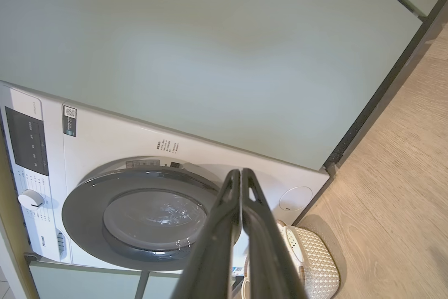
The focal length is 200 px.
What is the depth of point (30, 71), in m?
0.336
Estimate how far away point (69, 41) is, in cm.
32.6
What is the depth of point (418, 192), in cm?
40.7
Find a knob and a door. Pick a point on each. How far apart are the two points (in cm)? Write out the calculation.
Knob: at (30, 199), depth ≈ 47.8 cm
Door: at (86, 207), depth ≈ 49.7 cm
Difference across the image ≈ 13.6 cm
Depth difference = 49.7 - 47.8 = 1.9 cm
Total distance = √(difference across the image² + depth difference²) = √(13.6² + 1.9²) = 13.7 cm
